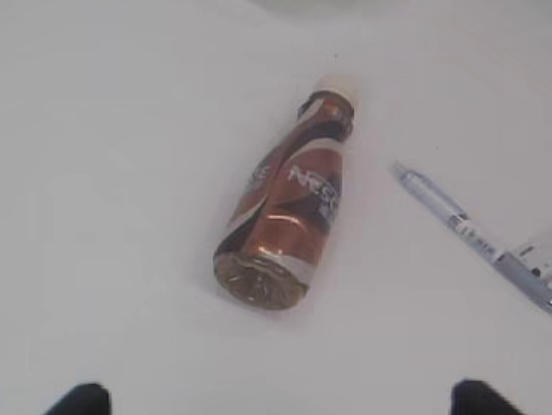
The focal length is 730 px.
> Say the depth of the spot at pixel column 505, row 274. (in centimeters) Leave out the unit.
48.1
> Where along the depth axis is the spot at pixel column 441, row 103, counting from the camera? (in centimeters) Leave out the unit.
55.0
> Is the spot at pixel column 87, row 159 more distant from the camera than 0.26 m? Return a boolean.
True
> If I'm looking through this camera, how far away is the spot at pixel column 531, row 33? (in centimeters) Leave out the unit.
60.3
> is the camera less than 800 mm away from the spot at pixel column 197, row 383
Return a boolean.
True
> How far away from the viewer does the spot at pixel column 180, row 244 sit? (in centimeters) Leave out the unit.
45.6
